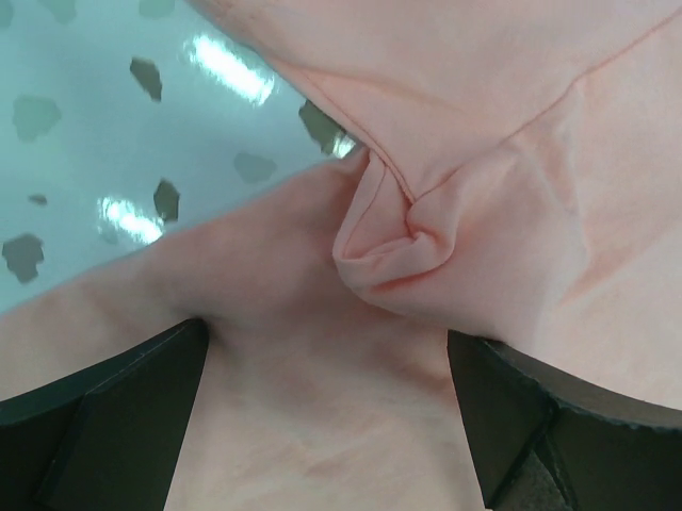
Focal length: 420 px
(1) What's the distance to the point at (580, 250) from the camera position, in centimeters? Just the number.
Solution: 14.1
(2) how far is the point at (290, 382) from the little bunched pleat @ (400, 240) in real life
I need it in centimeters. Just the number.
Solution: 6.8
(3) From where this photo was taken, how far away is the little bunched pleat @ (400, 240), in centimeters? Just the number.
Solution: 13.2
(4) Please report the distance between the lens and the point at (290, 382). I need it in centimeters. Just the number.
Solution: 15.3
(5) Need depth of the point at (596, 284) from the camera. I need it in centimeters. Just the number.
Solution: 15.1
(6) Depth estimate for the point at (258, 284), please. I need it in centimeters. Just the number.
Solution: 13.8
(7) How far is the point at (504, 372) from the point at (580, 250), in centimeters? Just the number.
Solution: 6.8
